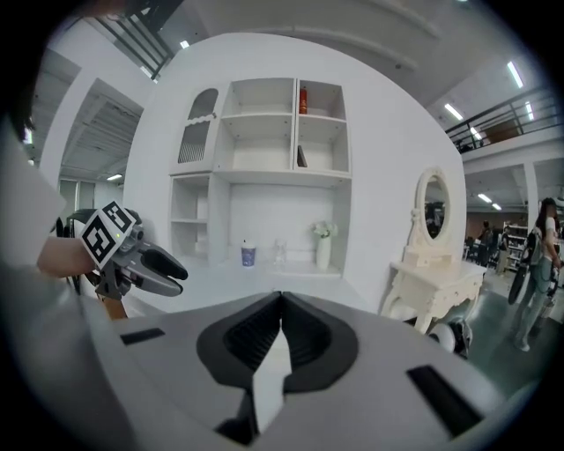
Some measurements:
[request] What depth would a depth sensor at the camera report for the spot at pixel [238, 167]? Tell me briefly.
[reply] Roughly 32.5 inches from the viewpoint.
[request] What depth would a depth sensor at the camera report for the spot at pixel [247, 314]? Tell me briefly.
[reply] Roughly 2.7 inches from the viewpoint.
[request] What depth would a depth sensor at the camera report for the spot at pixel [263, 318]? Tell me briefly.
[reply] Roughly 3.1 inches from the viewpoint.
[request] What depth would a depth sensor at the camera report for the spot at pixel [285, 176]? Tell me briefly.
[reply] Roughly 25.7 inches from the viewpoint.
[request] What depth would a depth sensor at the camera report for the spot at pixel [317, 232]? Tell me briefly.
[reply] Roughly 26.4 inches from the viewpoint.
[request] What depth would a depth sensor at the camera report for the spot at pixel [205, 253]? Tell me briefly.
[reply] Roughly 33.1 inches from the viewpoint.
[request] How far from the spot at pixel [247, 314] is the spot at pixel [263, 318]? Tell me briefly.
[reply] It's about 0.7 inches.
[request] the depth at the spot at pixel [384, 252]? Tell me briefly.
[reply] That's 33.7 inches.
